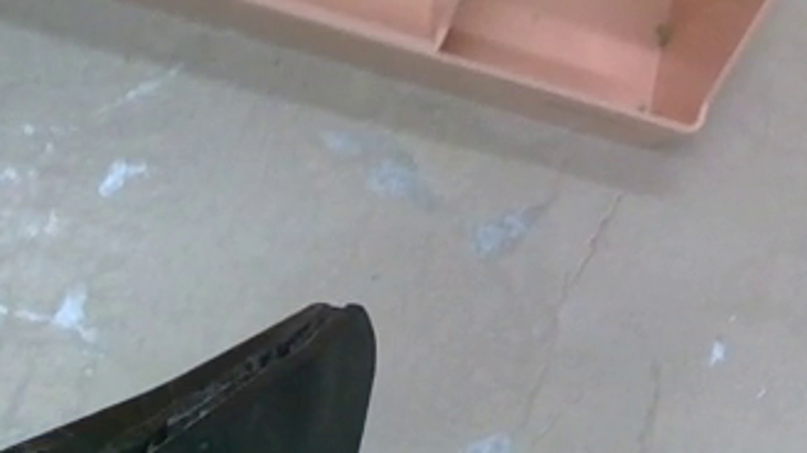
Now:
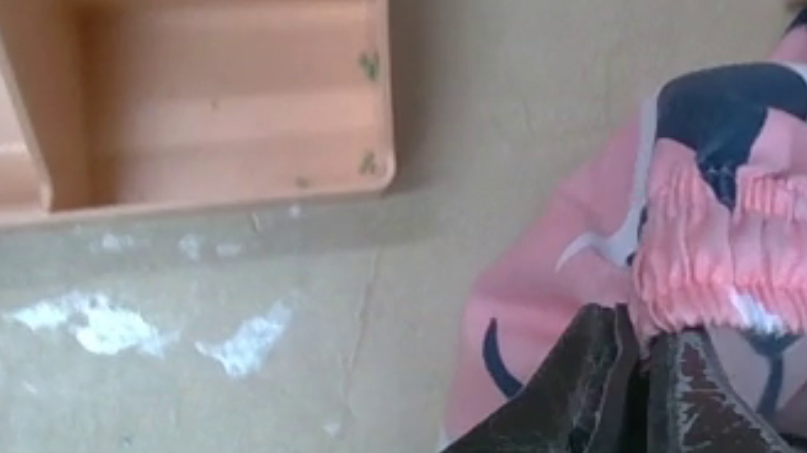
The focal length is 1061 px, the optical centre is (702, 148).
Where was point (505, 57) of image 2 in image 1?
[763, 70]
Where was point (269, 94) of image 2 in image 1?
[581, 27]
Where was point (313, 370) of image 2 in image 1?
[541, 274]
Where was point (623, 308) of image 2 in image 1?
moved
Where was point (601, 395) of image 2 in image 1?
on the gripper
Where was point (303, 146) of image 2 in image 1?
[594, 80]
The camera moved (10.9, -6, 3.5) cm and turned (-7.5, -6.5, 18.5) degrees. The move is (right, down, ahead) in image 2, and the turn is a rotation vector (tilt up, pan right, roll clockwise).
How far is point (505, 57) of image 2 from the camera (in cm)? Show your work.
Same point in image 1: (763, 70)
Lens distortion: small
Without the rotation = (763, 70) rotated by (7.5, 6.5, -18.5) degrees = (834, -107)
Parallax in x = 834 − 505 = 329 px
Pixels from centre = 834 − 702 = 132 px
Depth = (focal length × move right − pixels from centre × move ahead) / parallax = (1061 × 10.9 − 132 × 3.5) / 329 = (11564.9 − 462) / 329 = 11102.9 / 329 = 33.7 cm
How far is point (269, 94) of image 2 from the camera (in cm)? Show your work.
Same point in image 1: (581, 27)
Lens distortion: small
Without the rotation = (581, 27) rotated by (7.5, 6.5, -18.5) degrees = (644, -86)
Parallax in x = 644 − 269 = 375 px
Pixels from centre = 644 − 702 = -58 px
Depth = (focal length × move right − pixels from centre × move ahead) / parallax = (1061 × 10.9 − (-58) × 3.5) / 375 = (11564.9 − (-203)) / 375 = 11767.9 / 375 = 31.4 cm
